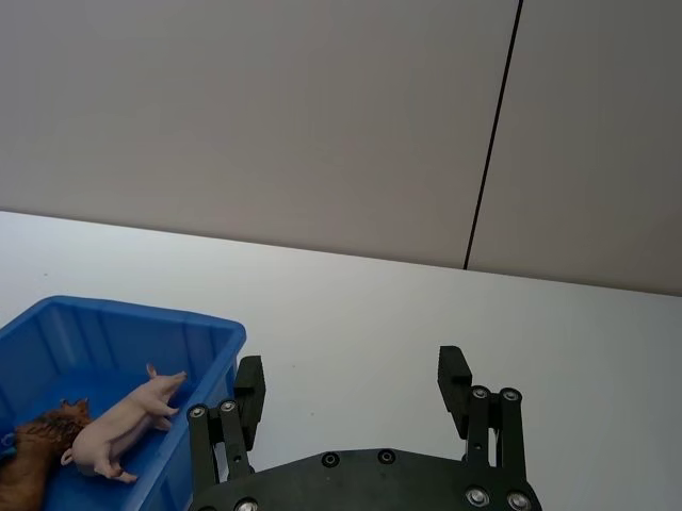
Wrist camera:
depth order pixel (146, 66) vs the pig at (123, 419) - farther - pixel (146, 66)
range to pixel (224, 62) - 477 mm
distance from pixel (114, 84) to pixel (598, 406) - 625 mm
